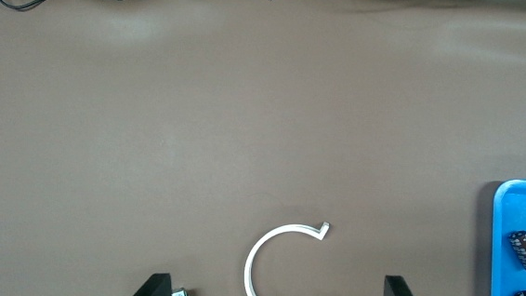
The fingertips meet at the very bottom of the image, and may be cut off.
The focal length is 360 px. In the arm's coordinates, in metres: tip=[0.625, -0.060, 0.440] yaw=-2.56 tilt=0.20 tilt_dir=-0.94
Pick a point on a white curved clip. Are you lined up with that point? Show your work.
White curved clip: pixel (310, 231)
Where the gripper would land: (298, 225)
Offset right in the picture ≈ 0.020 m
Offset up in the picture ≈ -0.010 m
Picture right, in the arm's axes = (cos(yaw), sin(yaw)) = (cos(-2.56), sin(-2.56)) = (-0.836, -0.549)
Picture up, in the arm's axes = (-sin(yaw), cos(yaw)) = (0.549, -0.836)
Move = offset right × picture right + offset up × picture up = 0.020 × (-0.836, -0.549) + (-0.010) × (0.549, -0.836) = (-0.022, -0.003) m
Target = tip + move = (0.625, -0.060) + (-0.022, -0.003) = (0.603, -0.063) m
Length of the move = √((-0.022)² + (-0.003)²) = 0.022 m
Lined up (within 0.02 m)? 0.022 ≥ 0.02, so no
